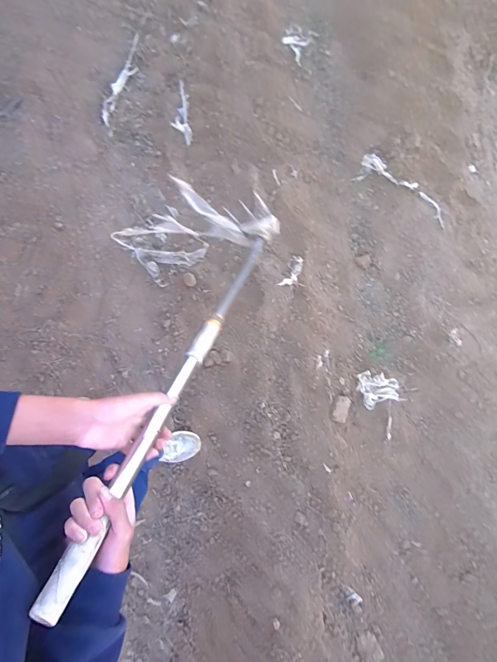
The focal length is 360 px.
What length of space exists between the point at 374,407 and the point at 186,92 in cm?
154.7

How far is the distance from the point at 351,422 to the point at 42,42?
6.744 feet

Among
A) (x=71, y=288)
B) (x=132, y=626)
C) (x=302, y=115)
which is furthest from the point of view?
(x=302, y=115)

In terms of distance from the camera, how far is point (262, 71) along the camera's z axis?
1.583 meters

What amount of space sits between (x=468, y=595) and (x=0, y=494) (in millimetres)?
1450

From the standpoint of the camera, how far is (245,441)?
126.9cm

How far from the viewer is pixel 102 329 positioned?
4.306 feet

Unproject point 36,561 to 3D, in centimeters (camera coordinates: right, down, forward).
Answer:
(-22.6, 24.6, 37.9)

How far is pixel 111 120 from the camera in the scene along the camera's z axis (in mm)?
1515

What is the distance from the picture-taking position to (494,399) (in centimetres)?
129.5

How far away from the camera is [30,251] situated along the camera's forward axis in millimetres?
1334

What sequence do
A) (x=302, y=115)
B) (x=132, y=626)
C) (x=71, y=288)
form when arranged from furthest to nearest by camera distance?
1. (x=302, y=115)
2. (x=71, y=288)
3. (x=132, y=626)

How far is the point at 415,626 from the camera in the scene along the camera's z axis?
1.166 meters

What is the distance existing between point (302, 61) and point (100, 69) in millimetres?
907

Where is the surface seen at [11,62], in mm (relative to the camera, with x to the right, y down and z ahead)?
(-998, -1131, 1500)

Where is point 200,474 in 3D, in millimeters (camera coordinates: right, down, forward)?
(-169, 503, 1245)

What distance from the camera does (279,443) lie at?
126.5 cm

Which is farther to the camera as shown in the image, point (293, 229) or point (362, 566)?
point (293, 229)

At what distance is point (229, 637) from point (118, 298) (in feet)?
3.908

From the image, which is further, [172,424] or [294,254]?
[294,254]

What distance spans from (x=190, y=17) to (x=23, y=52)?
746 millimetres

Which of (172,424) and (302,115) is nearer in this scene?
(172,424)

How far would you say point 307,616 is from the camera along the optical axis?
3.606 ft
